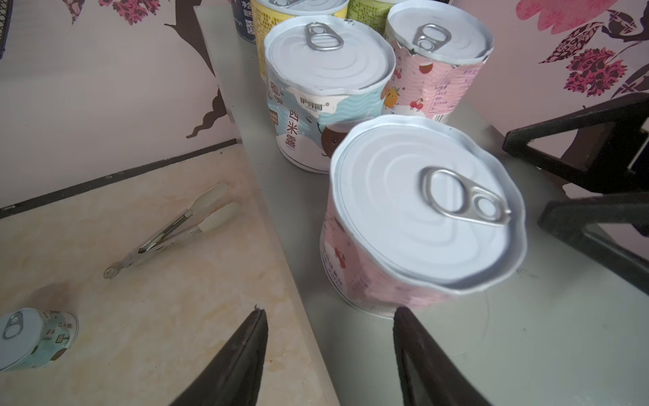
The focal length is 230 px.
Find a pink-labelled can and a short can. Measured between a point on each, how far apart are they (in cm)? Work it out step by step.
Pink-labelled can: pixel (440, 41), depth ≈ 14.9 cm
Short can: pixel (330, 60), depth ≈ 12.7 cm
Offset across the image ≈ 7.7 cm
Depth offset = 14.9 - 12.7 = 2.2 cm
Distance = √(offset across the image² + depth offset²) = √(7.7² + 2.2²) = 8.0 cm
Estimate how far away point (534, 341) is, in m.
0.120
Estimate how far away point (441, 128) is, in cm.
10.5
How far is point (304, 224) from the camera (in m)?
0.141
